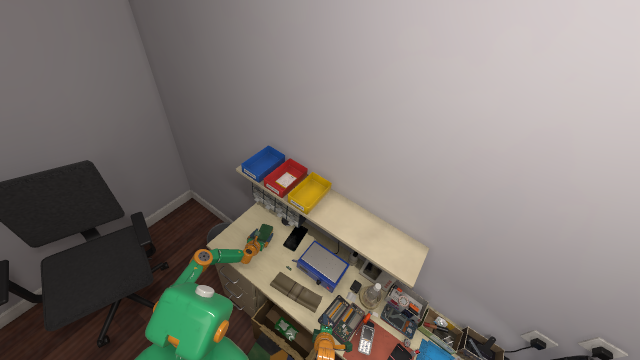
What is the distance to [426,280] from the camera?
3.958ft

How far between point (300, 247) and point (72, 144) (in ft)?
4.447

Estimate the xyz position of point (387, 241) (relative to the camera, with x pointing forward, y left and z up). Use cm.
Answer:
(107.2, -27.6, -25.2)

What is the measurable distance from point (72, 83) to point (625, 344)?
8.021 feet

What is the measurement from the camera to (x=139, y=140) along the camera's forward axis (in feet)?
5.662

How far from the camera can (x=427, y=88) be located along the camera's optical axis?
2.426 ft

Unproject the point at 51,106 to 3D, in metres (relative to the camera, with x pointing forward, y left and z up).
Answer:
(1.267, 1.298, 0.355)

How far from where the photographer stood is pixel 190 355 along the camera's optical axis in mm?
561

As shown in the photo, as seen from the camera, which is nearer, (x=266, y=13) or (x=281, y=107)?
(x=266, y=13)

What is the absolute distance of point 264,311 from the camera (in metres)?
1.557

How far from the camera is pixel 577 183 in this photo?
663 mm

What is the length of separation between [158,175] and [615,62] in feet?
7.688

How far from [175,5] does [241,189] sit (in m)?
1.042

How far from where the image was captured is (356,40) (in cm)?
77.8

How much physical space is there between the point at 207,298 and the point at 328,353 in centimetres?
42.0

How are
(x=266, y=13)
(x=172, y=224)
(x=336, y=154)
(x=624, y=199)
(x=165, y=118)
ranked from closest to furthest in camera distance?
(x=624, y=199) → (x=266, y=13) → (x=336, y=154) → (x=165, y=118) → (x=172, y=224)

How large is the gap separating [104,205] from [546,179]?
6.469 ft

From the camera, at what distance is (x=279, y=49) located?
95.3 cm

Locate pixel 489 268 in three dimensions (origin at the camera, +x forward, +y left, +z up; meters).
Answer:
(0.966, -0.625, -0.326)

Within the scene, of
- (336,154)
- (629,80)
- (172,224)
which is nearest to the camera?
(629,80)

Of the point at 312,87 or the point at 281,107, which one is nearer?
the point at 312,87

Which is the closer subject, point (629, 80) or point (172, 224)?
point (629, 80)

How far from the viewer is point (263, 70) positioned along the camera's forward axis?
1.055 metres
